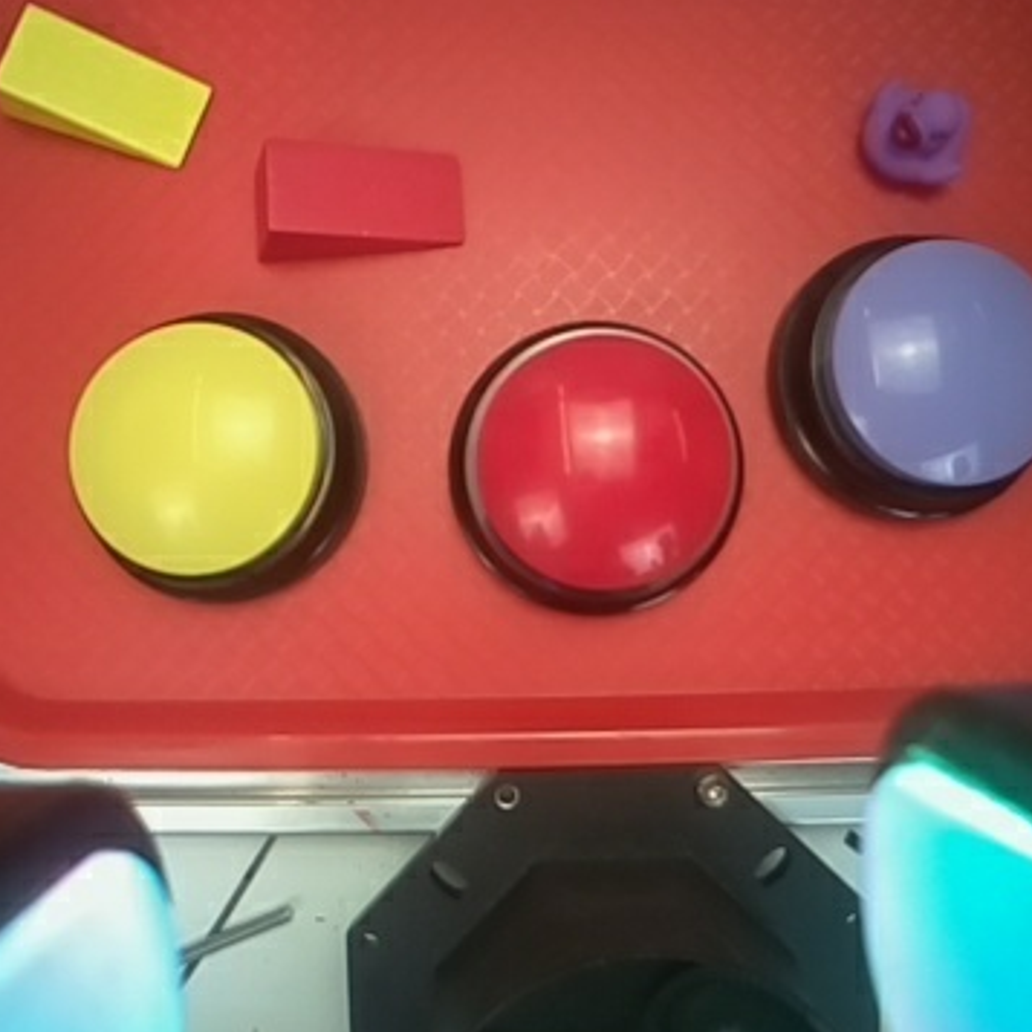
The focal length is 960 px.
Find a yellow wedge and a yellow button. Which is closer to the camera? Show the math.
Yellow wedge: at (96, 85), depth ~ 28.3 cm
Yellow button: at (203, 452), depth ~ 25.6 cm
Comparison: 25.6 < 28.3
Closer: yellow button
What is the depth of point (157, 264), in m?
0.294
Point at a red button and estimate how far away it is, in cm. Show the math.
Location: (596, 463)
Edge pixels: (598, 328), (598, 611)
Span in pixels = 611 - 328 = 283 px
Actual span ~ 8.0 cm
Distance from the camera = focal length * actual span / span in pixels = 960 * 8.0 / 283 = 27.1 cm
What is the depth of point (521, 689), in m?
0.288
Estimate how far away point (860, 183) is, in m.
0.301
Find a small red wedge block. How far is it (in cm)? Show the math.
Location: (354, 198)
Edge pixels: (258, 200), (461, 200)
Span in pixels = 461 - 258 = 203 px
Actual span ~ 6.0 cm
Distance from the camera = focal length * actual span / span in pixels = 960 * 6.0 / 203 = 28.4 cm
